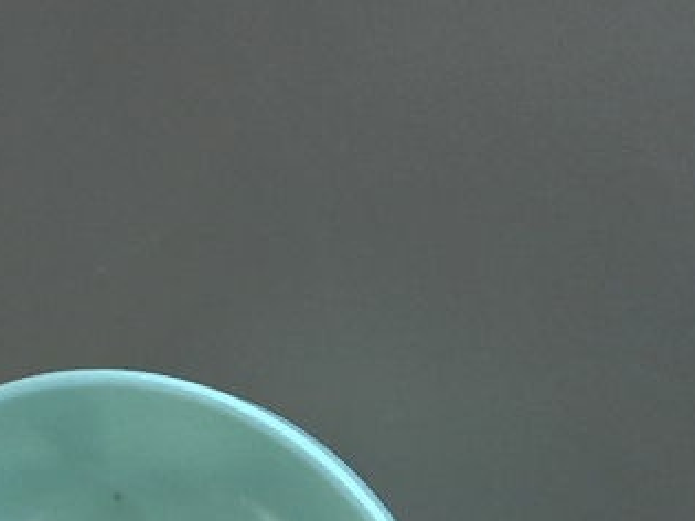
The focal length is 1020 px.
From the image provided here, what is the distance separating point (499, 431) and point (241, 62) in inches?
3.96

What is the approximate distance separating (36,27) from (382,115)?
8.6 centimetres

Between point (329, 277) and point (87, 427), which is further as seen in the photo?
point (329, 277)

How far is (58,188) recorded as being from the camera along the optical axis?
9.48 inches

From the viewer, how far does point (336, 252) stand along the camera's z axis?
0.228 metres

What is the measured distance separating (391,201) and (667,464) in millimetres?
81

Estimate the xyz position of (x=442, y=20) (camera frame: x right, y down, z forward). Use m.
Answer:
(0.021, -0.052, 0.224)

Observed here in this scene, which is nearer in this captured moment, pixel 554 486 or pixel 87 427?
pixel 87 427

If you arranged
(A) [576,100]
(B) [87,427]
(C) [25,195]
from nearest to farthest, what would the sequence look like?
(B) [87,427] < (A) [576,100] < (C) [25,195]

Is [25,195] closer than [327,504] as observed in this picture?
No

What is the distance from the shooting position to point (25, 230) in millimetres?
242

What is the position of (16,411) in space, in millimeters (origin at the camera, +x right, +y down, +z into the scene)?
(-62, 28, 188)

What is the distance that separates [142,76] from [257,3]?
32 millimetres

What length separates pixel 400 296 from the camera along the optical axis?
0.226m

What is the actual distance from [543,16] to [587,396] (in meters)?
0.081

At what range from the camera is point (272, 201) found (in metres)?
0.231

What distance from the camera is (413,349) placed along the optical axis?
22.5cm

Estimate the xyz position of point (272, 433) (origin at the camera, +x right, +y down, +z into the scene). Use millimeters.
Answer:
(-15, 35, 202)

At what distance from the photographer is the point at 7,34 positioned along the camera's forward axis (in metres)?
0.243

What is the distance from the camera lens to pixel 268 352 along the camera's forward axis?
23.1 centimetres

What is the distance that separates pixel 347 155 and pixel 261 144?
20mm

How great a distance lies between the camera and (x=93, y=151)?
0.784 ft

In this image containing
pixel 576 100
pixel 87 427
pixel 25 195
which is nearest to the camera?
pixel 87 427
